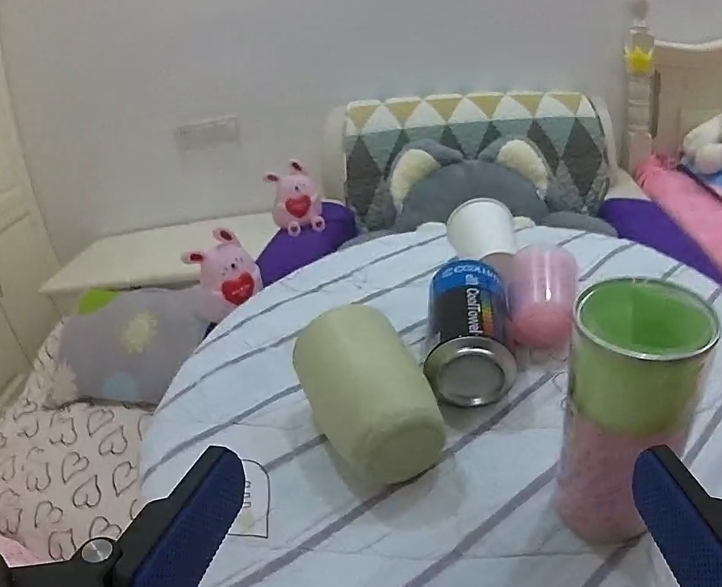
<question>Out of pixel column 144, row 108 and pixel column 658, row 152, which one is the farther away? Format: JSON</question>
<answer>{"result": "pixel column 144, row 108"}</answer>
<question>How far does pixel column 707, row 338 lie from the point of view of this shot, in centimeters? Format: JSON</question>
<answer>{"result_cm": 15.1}</answer>
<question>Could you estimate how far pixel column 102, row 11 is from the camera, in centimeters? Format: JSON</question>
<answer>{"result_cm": 119.2}</answer>
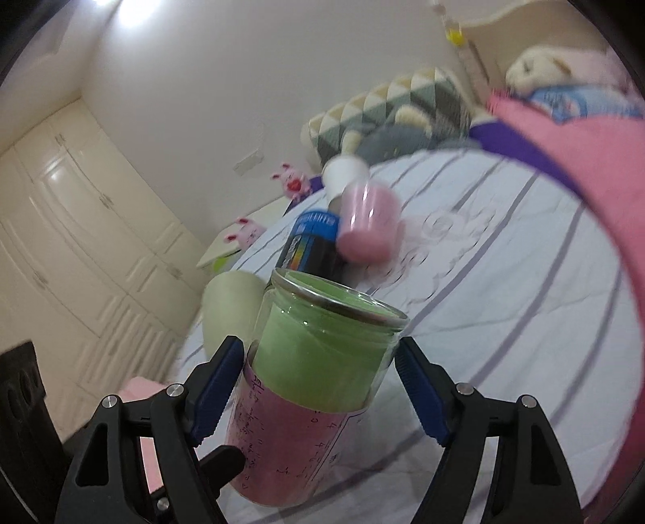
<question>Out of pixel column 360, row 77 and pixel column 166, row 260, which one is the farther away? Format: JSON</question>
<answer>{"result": "pixel column 166, row 260"}</answer>
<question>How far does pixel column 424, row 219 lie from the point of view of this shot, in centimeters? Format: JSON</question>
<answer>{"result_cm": 24.8}</answer>
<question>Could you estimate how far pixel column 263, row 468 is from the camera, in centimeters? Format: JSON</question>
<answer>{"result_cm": 8.5}</answer>
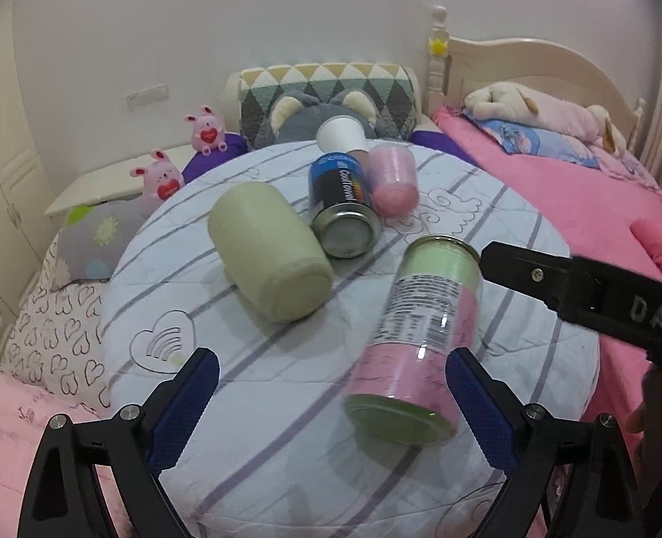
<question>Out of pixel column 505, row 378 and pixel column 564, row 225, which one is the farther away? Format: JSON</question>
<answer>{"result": "pixel column 564, row 225"}</answer>
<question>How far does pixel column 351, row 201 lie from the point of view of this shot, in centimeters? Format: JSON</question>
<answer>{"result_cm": 24.0}</answer>
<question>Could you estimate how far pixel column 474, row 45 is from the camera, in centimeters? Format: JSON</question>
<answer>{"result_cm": 86.4}</answer>
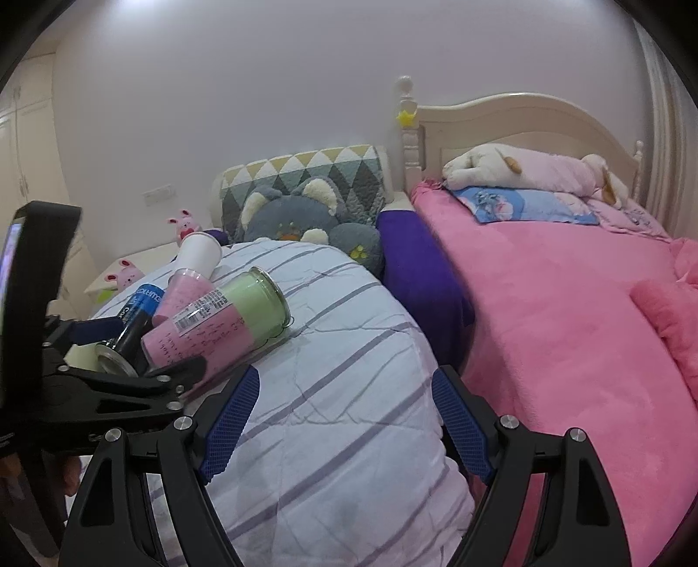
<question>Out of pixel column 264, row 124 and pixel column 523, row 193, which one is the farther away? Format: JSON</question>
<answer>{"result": "pixel column 264, row 124"}</answer>
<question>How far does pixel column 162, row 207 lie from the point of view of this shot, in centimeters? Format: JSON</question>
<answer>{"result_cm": 116.7}</answer>
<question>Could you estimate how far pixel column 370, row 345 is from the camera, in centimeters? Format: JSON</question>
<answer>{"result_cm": 23.3}</answer>
